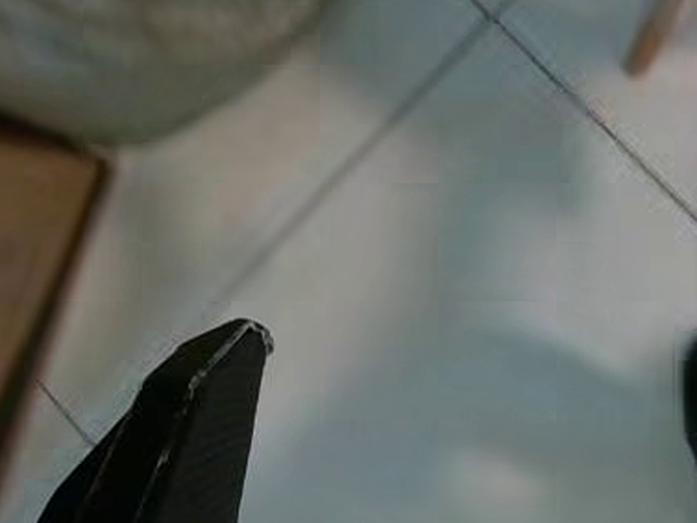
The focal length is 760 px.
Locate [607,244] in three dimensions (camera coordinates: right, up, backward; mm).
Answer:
(212, 14, -602)

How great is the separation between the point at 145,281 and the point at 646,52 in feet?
1.609

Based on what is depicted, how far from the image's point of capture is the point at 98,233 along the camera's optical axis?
0.754 m

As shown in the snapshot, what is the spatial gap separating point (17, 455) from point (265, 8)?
52.6 cm

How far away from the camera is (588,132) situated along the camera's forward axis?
1.989 feet

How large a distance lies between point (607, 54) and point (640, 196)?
11.8 centimetres

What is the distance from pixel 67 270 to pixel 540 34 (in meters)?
0.505

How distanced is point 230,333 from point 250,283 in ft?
2.014

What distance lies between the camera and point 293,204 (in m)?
0.694

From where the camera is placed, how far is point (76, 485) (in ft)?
0.260

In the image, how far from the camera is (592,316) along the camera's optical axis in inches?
23.64

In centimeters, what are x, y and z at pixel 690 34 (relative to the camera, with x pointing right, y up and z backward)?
(26.7, 17.9, -56.5)

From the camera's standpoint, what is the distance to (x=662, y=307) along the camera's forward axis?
22.96 inches

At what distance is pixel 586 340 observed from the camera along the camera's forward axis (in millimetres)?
602

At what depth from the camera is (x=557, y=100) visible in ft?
2.019

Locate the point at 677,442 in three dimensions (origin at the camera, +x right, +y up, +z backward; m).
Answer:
(0.267, -0.148, -0.585)

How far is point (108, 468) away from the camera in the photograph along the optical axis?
0.080 meters

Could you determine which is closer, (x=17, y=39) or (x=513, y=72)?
(x=17, y=39)

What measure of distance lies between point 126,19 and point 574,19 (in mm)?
343
